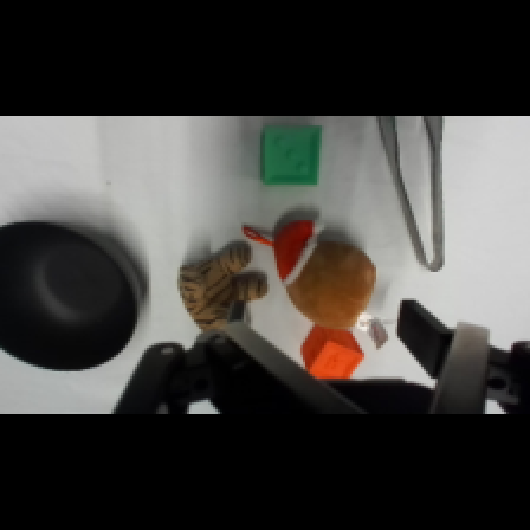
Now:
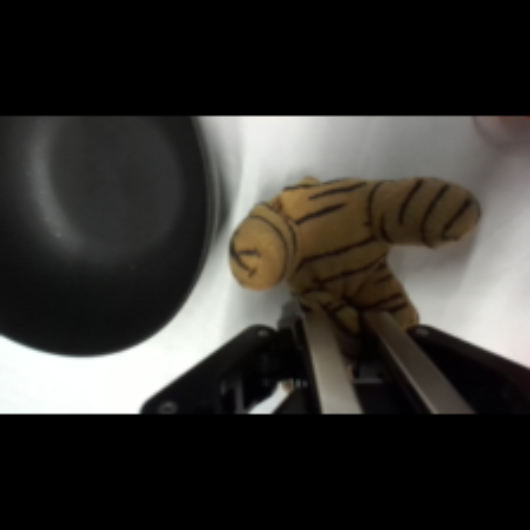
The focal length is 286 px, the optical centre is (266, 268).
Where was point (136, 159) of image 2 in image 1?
[94, 269]
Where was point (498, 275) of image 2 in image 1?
[271, 295]
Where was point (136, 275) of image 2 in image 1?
[104, 324]
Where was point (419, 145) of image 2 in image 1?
[225, 250]
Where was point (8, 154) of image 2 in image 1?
[24, 278]
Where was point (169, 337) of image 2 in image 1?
[127, 352]
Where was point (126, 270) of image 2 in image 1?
[98, 323]
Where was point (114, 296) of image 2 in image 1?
[95, 337]
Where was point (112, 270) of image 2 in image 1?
[89, 324]
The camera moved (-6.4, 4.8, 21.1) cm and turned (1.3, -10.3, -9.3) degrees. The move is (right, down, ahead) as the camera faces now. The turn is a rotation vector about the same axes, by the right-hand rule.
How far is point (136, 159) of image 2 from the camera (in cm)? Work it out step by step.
Same point in image 1: (94, 269)
Lens distortion: small
Without the rotation = (94, 269) rotated by (-1.3, 10.3, 9.3) degrees = (159, 254)
Disparity in y = 254 - 159 = 95 px
Pixels from centre = 254 - 268 = -14 px
Depth = (focal length * move down - pixels from centre * move ahead) / disparity = (286 * 4.8 - (-14) * 21.1) / 95 = (1372.8 - (-295.4)) / 95 = 1668.2 / 95 = 17.6 cm
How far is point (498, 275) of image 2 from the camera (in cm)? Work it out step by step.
Same point in image 1: (271, 295)
Lens distortion: small
Without the rotation = (271, 295) rotated by (-1.3, 10.3, 9.3) degrees = (318, 307)
Disparity in x = 318 - 498 = -180 px
Pixels from centre = 318 - 266 = 52 px
Depth = (focal length * move right - pixels from centre * move ahead) / disparity = (286 * (-6.4) - 52 * 21.1) / (-180) = (-1830.4 - 1097.2) / (-180) = -2927.6 / (-180) = 16.3 cm
